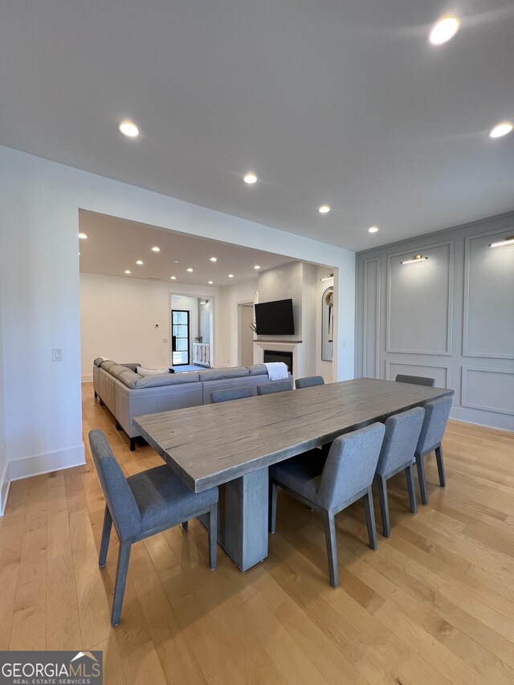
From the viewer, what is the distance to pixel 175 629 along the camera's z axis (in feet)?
3.91

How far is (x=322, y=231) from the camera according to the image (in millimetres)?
4199

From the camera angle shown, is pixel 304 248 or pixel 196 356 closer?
pixel 304 248

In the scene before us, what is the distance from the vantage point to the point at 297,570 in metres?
1.50

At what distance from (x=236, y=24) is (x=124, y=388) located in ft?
10.3

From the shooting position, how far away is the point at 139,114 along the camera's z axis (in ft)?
6.15

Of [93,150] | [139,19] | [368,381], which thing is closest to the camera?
[139,19]

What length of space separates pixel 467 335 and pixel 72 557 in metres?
4.89

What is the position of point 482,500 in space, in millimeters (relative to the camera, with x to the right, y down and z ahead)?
(1761, 1237, 2141)

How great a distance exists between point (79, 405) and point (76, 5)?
8.80ft

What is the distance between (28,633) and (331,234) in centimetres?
480

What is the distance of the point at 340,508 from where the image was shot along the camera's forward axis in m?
1.47

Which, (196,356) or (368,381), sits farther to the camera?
(196,356)

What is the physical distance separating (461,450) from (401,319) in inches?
89.8

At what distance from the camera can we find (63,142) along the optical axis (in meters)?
2.18

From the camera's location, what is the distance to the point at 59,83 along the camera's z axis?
164cm

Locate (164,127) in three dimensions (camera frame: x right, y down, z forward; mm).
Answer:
(-677, -1571, 1999)

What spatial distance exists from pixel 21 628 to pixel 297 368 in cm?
506

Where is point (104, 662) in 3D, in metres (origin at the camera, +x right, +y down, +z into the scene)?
(-0.59, 1.24, 1.06)

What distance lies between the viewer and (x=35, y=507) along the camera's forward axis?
2014mm

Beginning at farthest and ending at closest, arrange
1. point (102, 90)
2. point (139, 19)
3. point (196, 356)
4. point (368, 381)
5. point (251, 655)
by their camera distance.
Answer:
point (196, 356) > point (368, 381) > point (102, 90) > point (139, 19) > point (251, 655)

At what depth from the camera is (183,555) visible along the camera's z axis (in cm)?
161

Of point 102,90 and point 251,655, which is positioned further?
point 102,90
